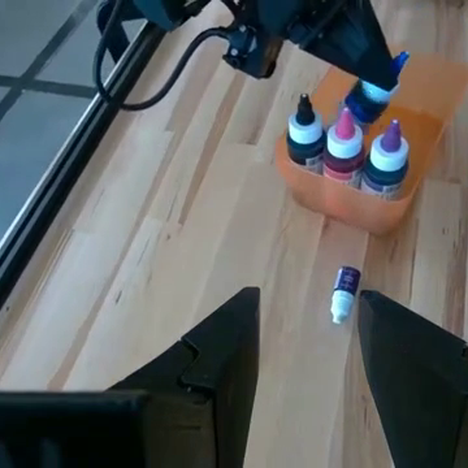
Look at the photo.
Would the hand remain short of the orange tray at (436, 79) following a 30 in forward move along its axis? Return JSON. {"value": false}
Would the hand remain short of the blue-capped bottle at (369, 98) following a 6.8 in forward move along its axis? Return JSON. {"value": true}
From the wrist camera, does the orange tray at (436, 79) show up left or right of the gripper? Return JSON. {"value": "right"}
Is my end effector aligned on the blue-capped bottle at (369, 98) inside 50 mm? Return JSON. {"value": false}
